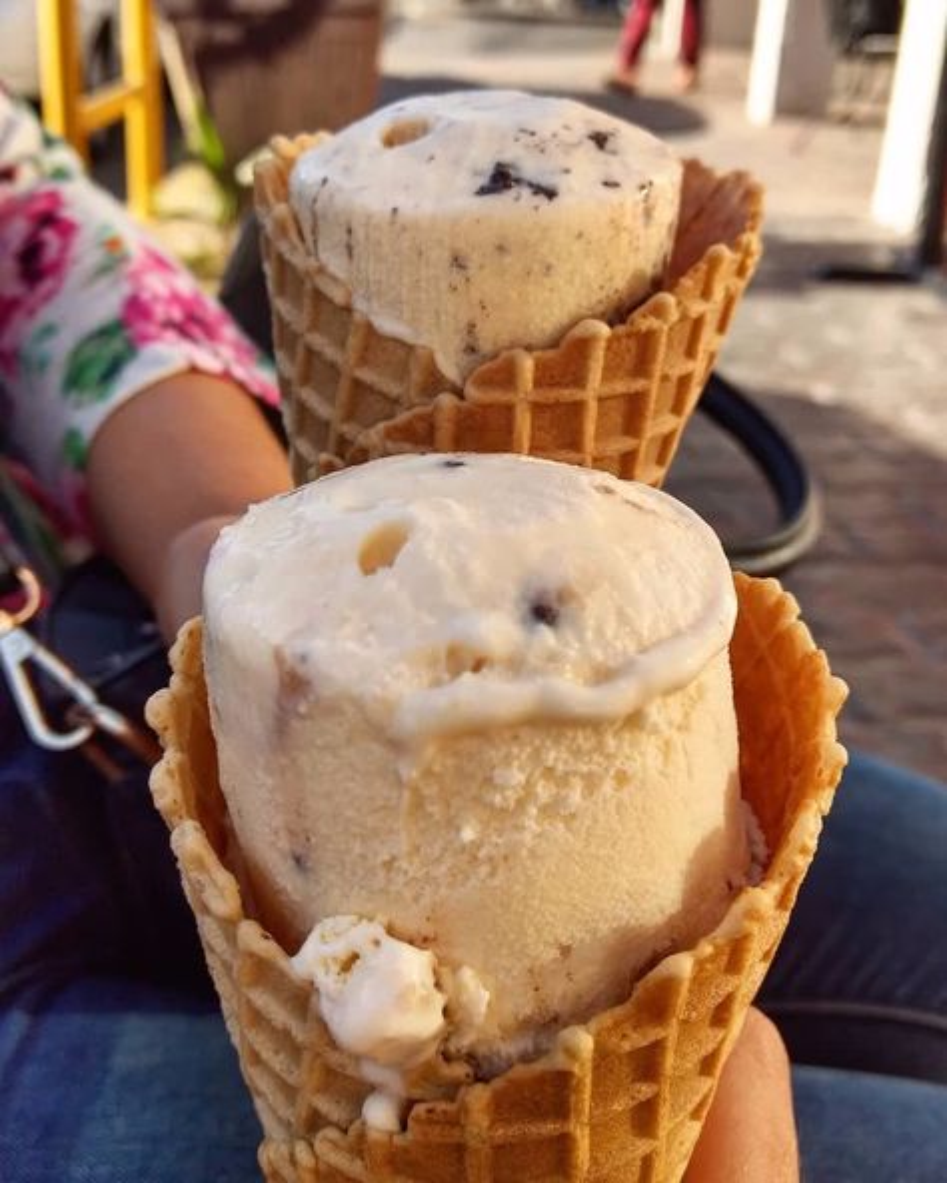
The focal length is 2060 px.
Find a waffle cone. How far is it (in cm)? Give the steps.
Position in the image: (512, 388)
Endpoints: (280, 368), (724, 332)
Size in pixels = sqrt((724 - 280)^2 + (368 - 332)^2) = 445 px
Actual size ≈ 6.9 cm
Distance from the camera = focal length * actual size / size in pixels = 2060 * 6.9 / 445 = 31.9 cm
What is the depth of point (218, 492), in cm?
40.4
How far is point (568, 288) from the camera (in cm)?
30.7
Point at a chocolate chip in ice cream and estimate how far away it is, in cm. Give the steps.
Position in the image: (512, 182)
Endpoints: (486, 180), (558, 190)
Size in pixels = sqrt((558 - 486)^2 + (190 - 180)^2) = 73 px
Actual size ≈ 1.1 cm
Distance from the camera = focal length * actual size / size in pixels = 2060 * 1.1 / 73 = 31.0 cm
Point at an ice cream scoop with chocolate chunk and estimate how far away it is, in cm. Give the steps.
Position in the image: (480, 738)
Endpoints: (432, 456), (528, 1050)
Size in pixels = sqrt((528 - 432)^2 + (1050 - 456)^2) = 602 px
Actual size ≈ 7.4 cm
Distance from the camera = focal length * actual size / size in pixels = 2060 * 7.4 / 602 = 25.3 cm
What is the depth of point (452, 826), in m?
0.251
